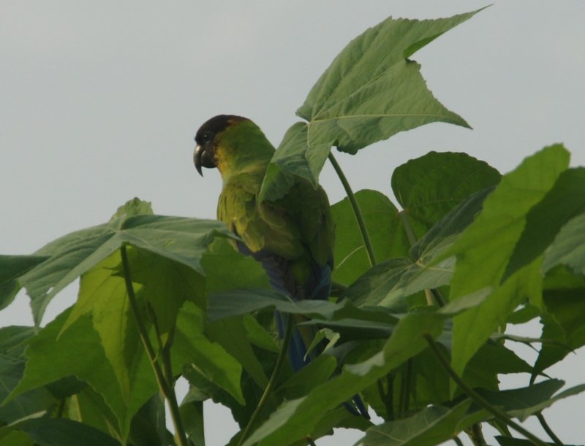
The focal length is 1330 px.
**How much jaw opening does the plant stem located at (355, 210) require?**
0.5 centimetres

